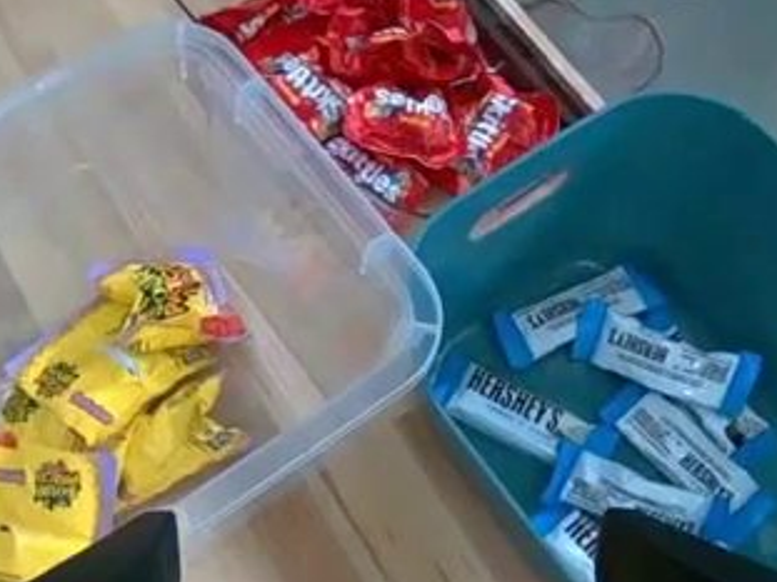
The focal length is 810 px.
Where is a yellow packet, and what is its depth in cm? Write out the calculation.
Position in the image: (176, 443)
Endpoints: (154, 409), (187, 476)
Apparent size = √((187 - 154)² + (476 - 409)²) = 75 px
Physical size ≈ 3.8 cm
Depth = focal length × physical size / apparent size = 810 × 3.8 / 75 = 41.0 cm
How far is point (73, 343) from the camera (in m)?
0.430
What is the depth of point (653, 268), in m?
0.441
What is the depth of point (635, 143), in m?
0.374
